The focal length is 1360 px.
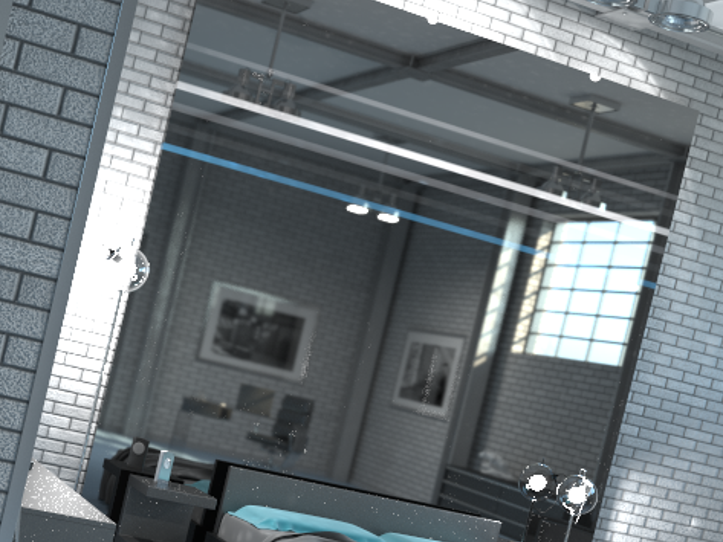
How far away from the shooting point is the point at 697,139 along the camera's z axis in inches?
367

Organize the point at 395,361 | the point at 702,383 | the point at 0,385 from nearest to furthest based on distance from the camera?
the point at 0,385, the point at 395,361, the point at 702,383

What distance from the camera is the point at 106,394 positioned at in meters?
7.53

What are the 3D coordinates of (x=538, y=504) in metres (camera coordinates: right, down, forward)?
(1.12, 1.49, 8.72)

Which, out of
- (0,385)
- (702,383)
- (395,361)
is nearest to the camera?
(0,385)

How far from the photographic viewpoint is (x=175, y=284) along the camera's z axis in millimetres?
7685

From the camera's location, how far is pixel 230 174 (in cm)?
781

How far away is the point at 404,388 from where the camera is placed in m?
8.31

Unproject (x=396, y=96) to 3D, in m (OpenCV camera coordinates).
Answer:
(0.20, -1.02, 8.23)

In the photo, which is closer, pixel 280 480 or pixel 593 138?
pixel 280 480

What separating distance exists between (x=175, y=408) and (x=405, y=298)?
1581 millimetres

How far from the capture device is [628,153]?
29.3 feet

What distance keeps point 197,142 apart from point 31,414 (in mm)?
4808

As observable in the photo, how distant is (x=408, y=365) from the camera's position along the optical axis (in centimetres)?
831

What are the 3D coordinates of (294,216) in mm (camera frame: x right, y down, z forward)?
(-396, -319, 7980)

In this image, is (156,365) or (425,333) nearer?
(156,365)

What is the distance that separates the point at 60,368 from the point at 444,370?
2.37 meters

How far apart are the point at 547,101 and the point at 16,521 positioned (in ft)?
20.2

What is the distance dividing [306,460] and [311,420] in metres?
0.24

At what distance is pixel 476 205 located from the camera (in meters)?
8.47

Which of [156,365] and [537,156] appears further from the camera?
[537,156]

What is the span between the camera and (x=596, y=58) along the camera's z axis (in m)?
8.97

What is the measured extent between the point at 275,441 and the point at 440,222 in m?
1.68
